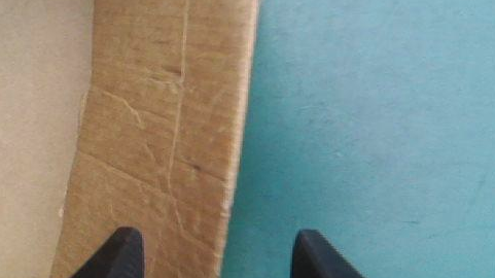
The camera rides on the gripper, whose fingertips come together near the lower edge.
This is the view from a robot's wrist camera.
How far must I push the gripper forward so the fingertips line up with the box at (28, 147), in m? 0.14 m
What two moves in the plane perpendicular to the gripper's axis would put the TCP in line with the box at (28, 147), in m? Left by 0.10 m; down by 0.03 m
